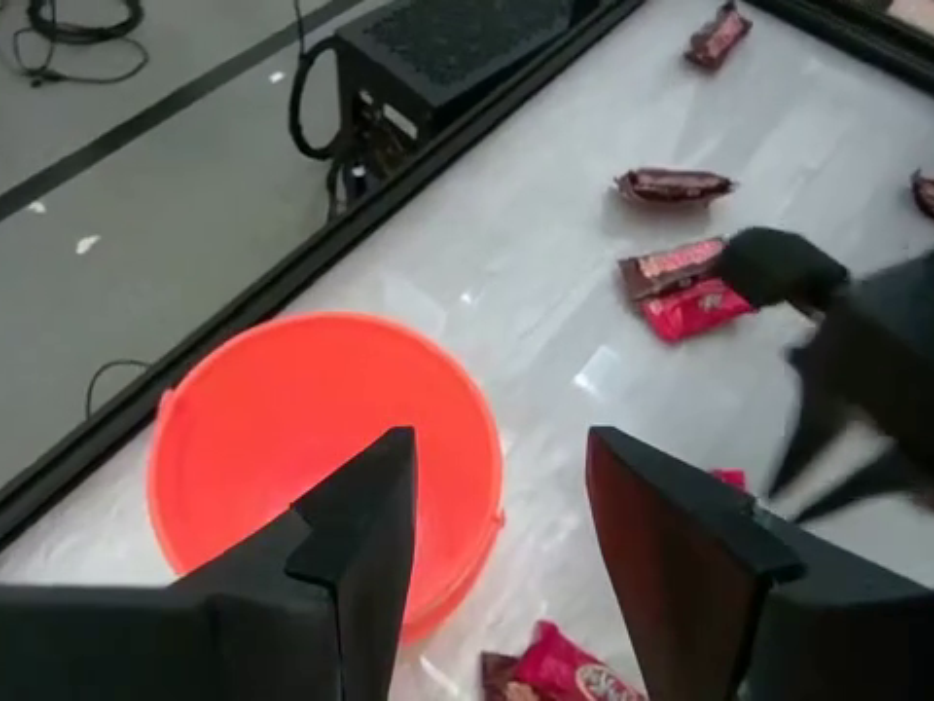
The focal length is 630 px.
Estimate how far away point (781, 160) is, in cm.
56.2
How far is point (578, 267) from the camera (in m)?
0.481
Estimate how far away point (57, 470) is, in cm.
35.8
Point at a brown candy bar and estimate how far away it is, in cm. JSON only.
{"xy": [650, 185], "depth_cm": 49.2}
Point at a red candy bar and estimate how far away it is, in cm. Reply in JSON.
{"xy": [561, 670], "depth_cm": 32.8}
